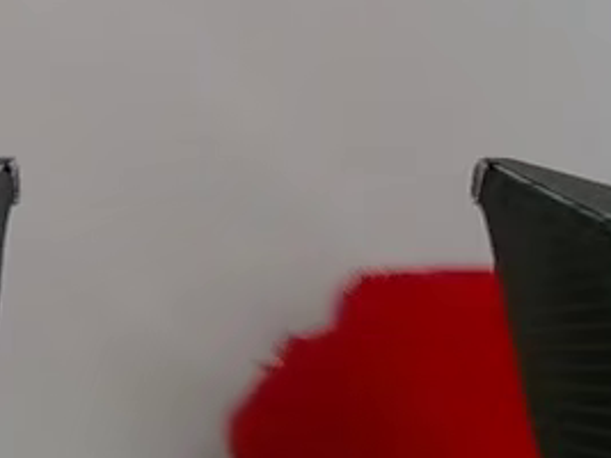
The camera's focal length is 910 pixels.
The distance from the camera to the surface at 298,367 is 0.147 m.
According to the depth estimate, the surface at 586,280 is 0.080 m from the camera.
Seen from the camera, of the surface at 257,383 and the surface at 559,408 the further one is the surface at 257,383.
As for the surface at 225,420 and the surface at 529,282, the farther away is the surface at 225,420.
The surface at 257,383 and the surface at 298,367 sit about 0.010 m from each other.
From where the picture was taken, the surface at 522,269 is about 0.096 m away.
